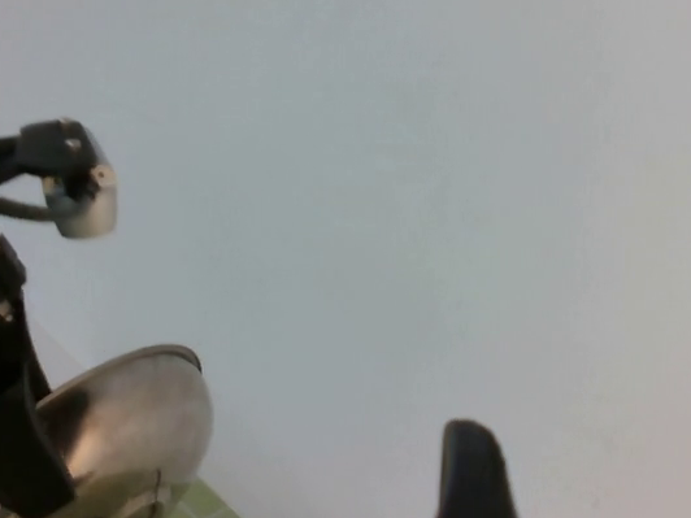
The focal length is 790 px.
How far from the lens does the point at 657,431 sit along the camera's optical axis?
0.456 m

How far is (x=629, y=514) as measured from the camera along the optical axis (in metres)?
0.471

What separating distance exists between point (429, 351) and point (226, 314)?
194 mm

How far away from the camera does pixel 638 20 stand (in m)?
0.435

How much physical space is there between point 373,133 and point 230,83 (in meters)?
0.142

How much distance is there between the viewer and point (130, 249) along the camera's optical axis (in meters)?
0.716

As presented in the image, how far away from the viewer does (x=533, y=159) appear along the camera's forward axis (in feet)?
1.573

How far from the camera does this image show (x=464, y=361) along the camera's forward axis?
52.6 centimetres

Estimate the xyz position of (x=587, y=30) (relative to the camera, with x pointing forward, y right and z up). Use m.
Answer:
(0.451, 0.136, 0.129)

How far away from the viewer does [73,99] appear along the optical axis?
2.436 feet

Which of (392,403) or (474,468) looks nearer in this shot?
(474,468)

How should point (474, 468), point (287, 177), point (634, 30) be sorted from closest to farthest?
point (474, 468)
point (634, 30)
point (287, 177)

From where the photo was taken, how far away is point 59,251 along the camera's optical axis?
2.572 feet

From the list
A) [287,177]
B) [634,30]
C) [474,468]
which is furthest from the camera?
[287,177]

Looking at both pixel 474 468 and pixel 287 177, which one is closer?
pixel 474 468

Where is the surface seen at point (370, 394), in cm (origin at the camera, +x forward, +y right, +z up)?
(57.5, 1.8, -9.9)

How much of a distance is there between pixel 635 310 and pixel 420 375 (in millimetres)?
156

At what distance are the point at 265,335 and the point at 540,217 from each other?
251 millimetres

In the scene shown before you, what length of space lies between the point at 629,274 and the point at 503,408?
12.1 centimetres

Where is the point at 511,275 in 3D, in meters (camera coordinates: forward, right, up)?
(0.499, 0.104, -0.011)

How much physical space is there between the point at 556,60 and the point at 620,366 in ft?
0.598

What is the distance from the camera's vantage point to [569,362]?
48.2 centimetres
